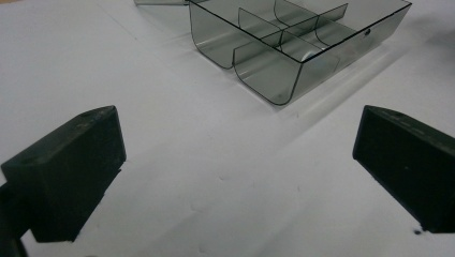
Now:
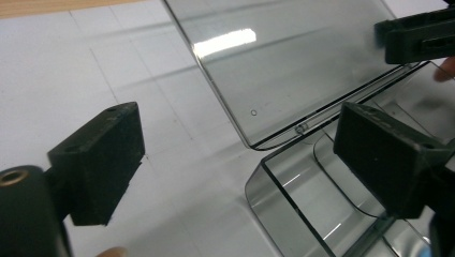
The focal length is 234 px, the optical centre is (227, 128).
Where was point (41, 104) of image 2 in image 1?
[72, 25]
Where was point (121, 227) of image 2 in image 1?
[123, 61]
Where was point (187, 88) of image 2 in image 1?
[159, 14]
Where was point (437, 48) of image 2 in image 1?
moved
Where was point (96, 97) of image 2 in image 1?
[103, 21]
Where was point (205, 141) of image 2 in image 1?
[171, 32]
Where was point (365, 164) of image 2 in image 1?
on the gripper
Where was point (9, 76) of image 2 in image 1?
[52, 16]
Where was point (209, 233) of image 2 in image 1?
[174, 61]
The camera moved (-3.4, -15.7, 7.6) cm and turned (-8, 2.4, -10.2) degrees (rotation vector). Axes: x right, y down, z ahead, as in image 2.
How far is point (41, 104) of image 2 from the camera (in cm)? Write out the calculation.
Match in image 1: (72, 25)
Lens distortion: small
With the camera's turn undone = (72, 25) rotated by (8, -2.4, 10.2) degrees = (70, -51)
Parallax in y = -51 - 104 = -155 px
Pixels from centre = -51 - 128 = -179 px
Depth = (focal length * move down - pixels from centre * move ahead) / parallax = (234 * (-15.7) - (-179) * 7.6) / (-155) = (-3673.8 - (-1360.4)) / (-155) = -2313.4 / (-155) = 14.9 cm
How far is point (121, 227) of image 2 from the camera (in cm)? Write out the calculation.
Match in image 1: (123, 61)
Lens distortion: small
With the camera's turn undone = (123, 61) rotated by (8, -2.4, 10.2) degrees = (122, 2)
Parallax in y = 2 - 227 = -225 px
Pixels from centre = 2 - 128 = -126 px
Depth = (focal length * move down - pixels from centre * move ahead) / parallax = (234 * (-15.7) - (-126) * 7.6) / (-225) = (-3673.8 - (-957.6)) / (-225) = -2716.2 / (-225) = 12.1 cm
